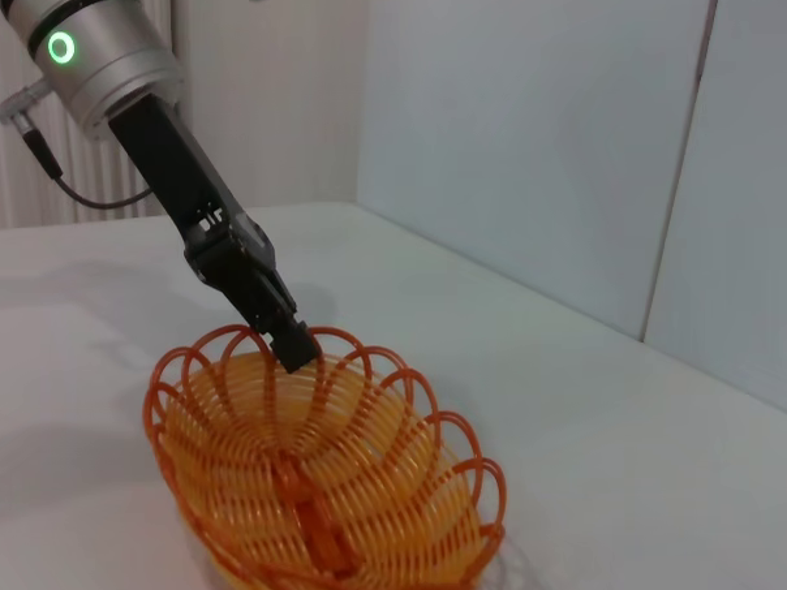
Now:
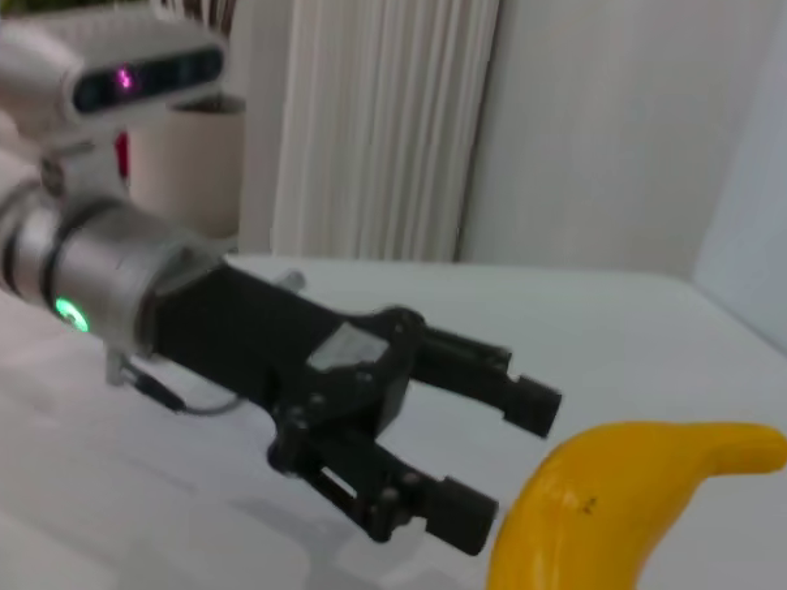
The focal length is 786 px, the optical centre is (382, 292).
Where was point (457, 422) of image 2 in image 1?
[169, 300]
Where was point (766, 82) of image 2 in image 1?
[378, 24]
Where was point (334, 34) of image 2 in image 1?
[13, 51]
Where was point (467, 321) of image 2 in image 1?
[172, 241]
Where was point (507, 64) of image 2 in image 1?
[195, 62]
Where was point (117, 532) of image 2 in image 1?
out of view
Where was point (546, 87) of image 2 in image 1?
[233, 77]
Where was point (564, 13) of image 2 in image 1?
[234, 7]
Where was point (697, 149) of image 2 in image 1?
[358, 101]
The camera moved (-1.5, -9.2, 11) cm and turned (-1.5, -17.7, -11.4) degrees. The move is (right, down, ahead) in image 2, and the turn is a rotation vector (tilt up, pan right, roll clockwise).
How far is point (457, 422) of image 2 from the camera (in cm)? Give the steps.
Match in image 1: (169, 300)
Lens distortion: small
With the camera's turn undone = (169, 300) rotated by (1.5, 17.7, 11.4) degrees = (420, 262)
Disparity in y = 262 - 422 = -160 px
Pixels from centre = 262 - 292 = -30 px
Depth = (focal length * move down - pixels from centre * move ahead) / disparity = (786 * (-9.2) - (-30) * 11) / (-160) = (-7231.2 - (-330)) / (-160) = -6901.2 / (-160) = 43.1 cm
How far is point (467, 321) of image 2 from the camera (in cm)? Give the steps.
Match in image 1: (172, 241)
Lens distortion: small
With the camera's turn undone = (172, 241) rotated by (1.5, 17.7, 11.4) degrees = (434, 207)
Disparity in y = 207 - 321 = -114 px
Pixels from centre = 207 - 292 = -85 px
Depth = (focal length * move down - pixels from centre * move ahead) / disparity = (786 * (-9.2) - (-85) * 11) / (-114) = (-7231.2 - (-935)) / (-114) = -6296.2 / (-114) = 55.2 cm
